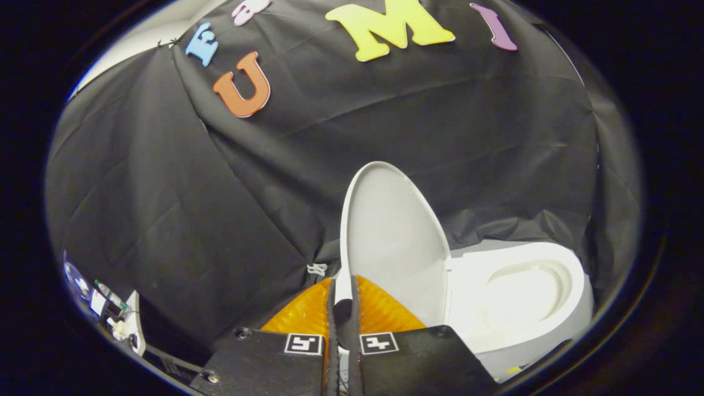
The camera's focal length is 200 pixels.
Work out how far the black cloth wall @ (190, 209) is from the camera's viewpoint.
677 mm.
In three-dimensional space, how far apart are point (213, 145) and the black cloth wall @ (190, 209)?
361 mm.
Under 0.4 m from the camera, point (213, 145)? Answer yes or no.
No.
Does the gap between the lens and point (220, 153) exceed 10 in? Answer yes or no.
Yes.
